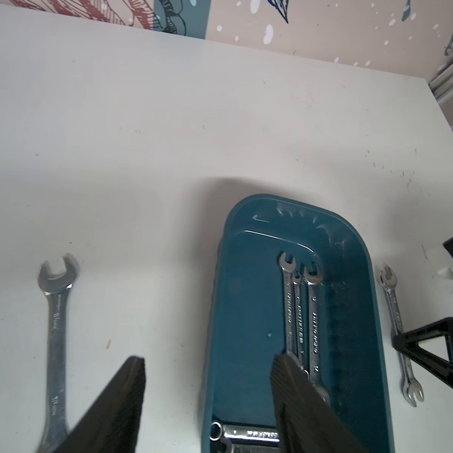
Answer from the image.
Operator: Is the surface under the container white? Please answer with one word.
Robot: Yes
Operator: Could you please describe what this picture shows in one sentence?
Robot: A blue-green plastic container holding several metal wrenches sits on a white surface with more wrenches lying on either side of it, and dark gripper fingers are visible at the edges of the view.
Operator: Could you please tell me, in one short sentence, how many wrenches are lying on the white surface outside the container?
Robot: There are two wrenches outside the container.
Operator: The big wrench at 56,333, relative to the gripper: left side or right side?
Robot: For the big wrench at 56,333, it's left.
